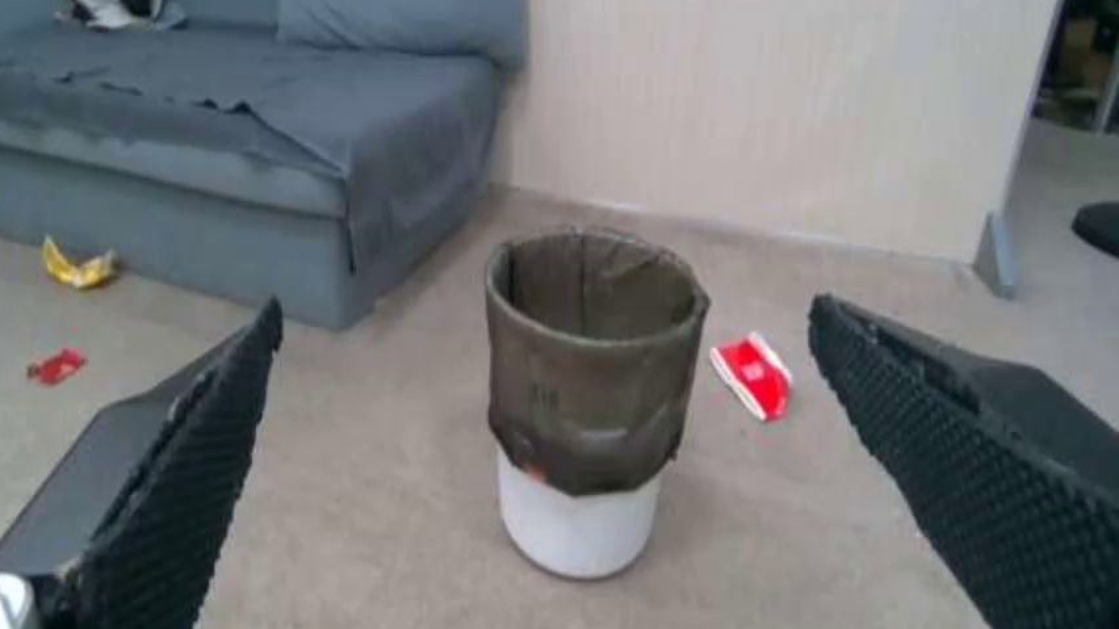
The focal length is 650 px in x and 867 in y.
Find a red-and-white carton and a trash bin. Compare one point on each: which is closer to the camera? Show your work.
Red-and-white carton: at (755, 373), depth ~ 112.7 cm
Trash bin: at (589, 401), depth ~ 71.0 cm
Depths: 71.0 < 112.7
Closer: trash bin
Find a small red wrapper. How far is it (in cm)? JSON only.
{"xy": [55, 364], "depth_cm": 109.2}
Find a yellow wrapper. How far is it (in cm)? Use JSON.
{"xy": [74, 267], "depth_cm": 135.5}
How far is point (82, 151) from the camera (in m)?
1.309
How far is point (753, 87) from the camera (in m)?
1.624
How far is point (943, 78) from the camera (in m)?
1.480
